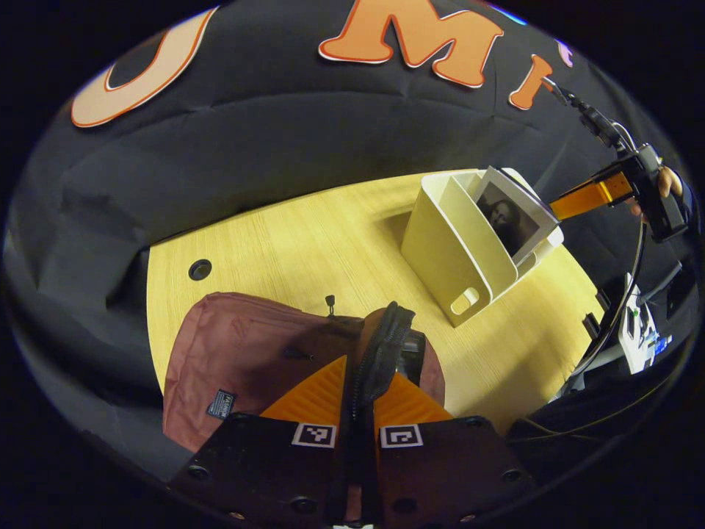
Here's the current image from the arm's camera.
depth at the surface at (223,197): 42.4 centimetres
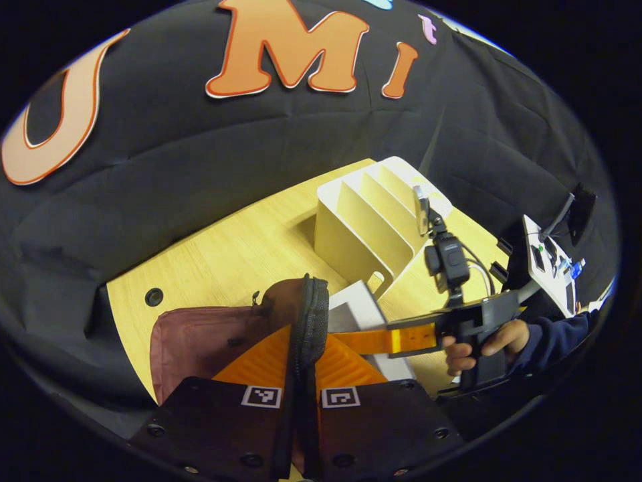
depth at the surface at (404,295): 49.1 centimetres
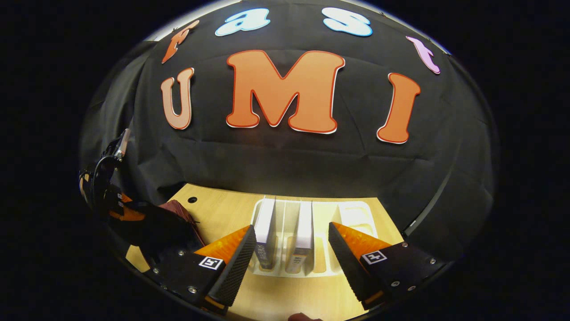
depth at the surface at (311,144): 46.5 centimetres
